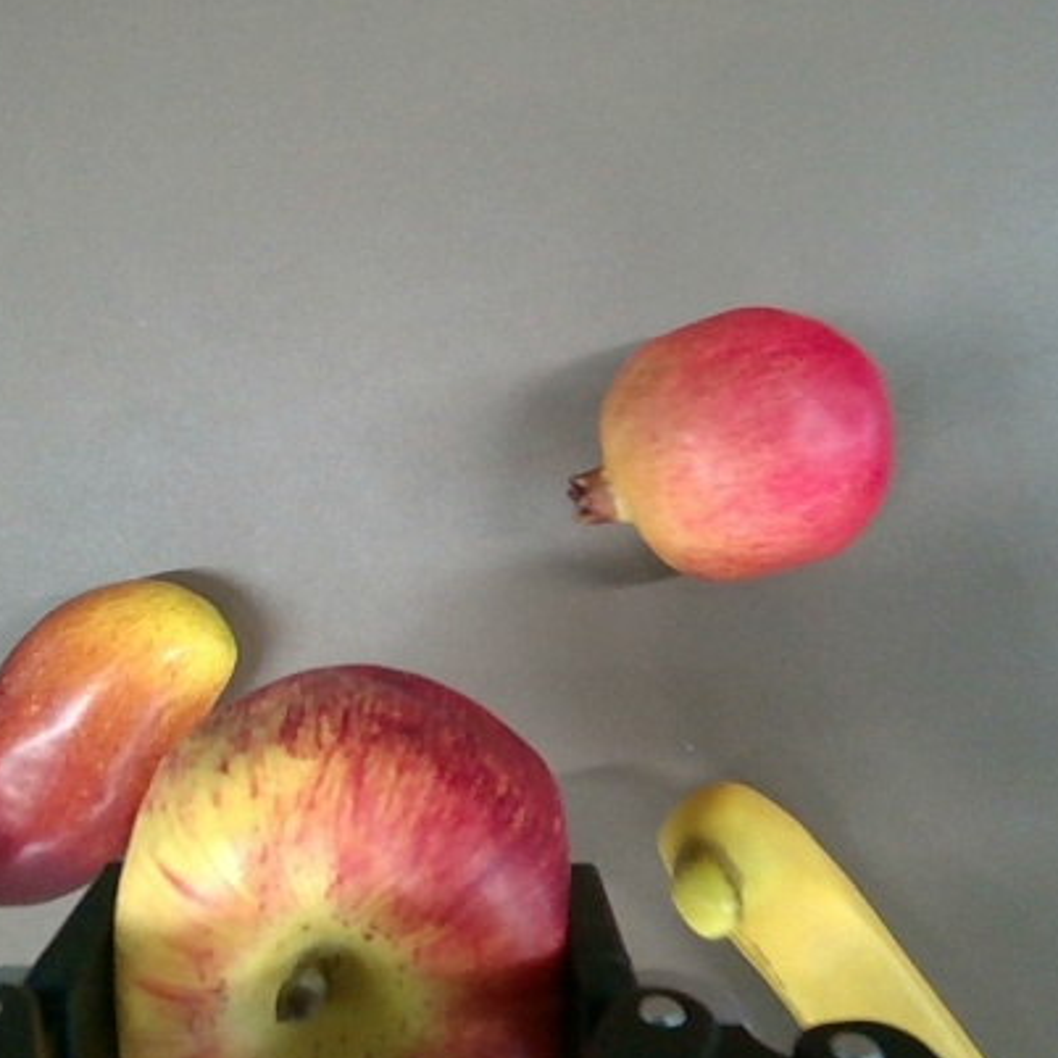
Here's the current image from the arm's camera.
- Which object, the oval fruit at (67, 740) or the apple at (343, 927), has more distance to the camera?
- the oval fruit
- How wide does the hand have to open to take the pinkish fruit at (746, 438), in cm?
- about 7.7 cm
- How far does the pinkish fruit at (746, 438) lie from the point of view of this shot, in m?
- about 0.251 m
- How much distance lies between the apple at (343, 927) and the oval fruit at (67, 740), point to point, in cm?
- about 19.0 cm
